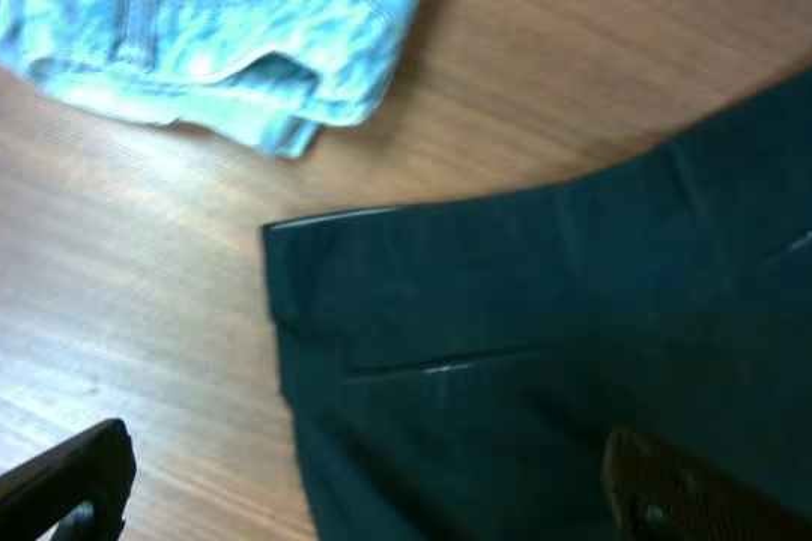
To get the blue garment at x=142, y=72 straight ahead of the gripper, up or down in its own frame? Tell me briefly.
Go up.

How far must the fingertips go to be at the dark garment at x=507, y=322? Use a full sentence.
From the end effector fingertips to the dark garment at x=507, y=322 it is 0.219 m.

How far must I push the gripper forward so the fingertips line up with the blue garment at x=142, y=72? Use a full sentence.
Only counting the approach direction, the blue garment at x=142, y=72 is forward of the fingertip plane by 0.174 m.

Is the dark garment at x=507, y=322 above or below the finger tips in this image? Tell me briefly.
In the image, the dark garment at x=507, y=322 is above the finger tips.

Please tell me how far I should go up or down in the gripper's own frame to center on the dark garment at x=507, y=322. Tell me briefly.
It's 0.087 m down in the gripper's frame.

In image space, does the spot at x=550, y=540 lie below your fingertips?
Yes.

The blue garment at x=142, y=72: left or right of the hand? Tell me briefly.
The blue garment at x=142, y=72 lies to the gripper's left.

